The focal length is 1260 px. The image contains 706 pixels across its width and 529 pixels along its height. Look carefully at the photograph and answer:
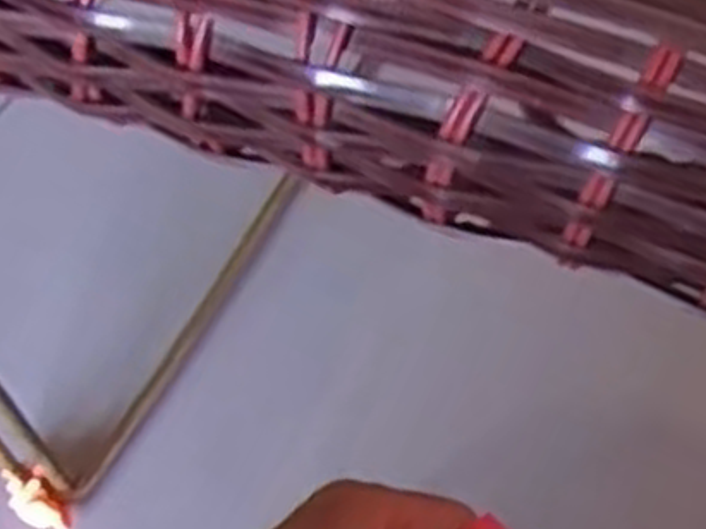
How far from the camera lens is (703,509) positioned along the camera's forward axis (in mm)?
860

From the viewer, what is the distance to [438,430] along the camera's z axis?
32.27 inches

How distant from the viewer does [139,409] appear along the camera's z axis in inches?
25.58

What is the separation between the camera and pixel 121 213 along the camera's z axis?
75.5 cm

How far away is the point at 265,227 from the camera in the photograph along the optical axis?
70.6 cm

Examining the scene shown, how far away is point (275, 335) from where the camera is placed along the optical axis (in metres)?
0.714

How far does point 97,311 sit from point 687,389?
39.4cm

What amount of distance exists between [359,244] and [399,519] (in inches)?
14.08

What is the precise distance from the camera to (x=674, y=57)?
20.3 centimetres

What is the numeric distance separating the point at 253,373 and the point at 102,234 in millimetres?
125

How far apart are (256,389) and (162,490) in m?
0.080

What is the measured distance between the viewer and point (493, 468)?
0.845 metres

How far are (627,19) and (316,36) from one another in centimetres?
5.3

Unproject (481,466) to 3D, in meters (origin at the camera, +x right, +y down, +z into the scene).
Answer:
(0.088, 0.137, 0.843)

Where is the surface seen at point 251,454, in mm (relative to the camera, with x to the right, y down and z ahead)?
(-55, 106, 708)

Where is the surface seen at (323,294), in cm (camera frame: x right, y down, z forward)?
(-1.5, 1.8, 73.3)

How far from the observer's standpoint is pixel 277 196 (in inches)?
28.05

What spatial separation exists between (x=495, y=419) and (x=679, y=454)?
0.444 ft
